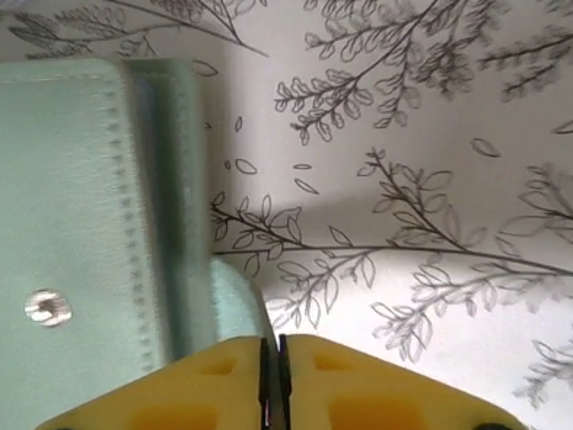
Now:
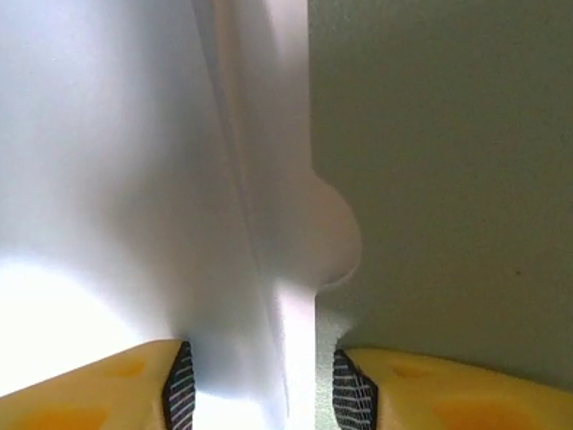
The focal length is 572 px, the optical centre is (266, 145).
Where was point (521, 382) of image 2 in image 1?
on the gripper
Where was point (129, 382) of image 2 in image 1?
on the gripper
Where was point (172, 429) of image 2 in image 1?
on the gripper
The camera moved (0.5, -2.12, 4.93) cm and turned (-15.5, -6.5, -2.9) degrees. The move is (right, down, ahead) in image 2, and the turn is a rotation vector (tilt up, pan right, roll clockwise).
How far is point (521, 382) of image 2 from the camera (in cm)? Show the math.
In image 1: it moves with the camera, so can't triangulate
Depth ≈ 7.3 cm
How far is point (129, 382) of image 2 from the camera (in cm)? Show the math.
In image 1: it moves with the camera, so can't triangulate
Depth ≈ 7.5 cm
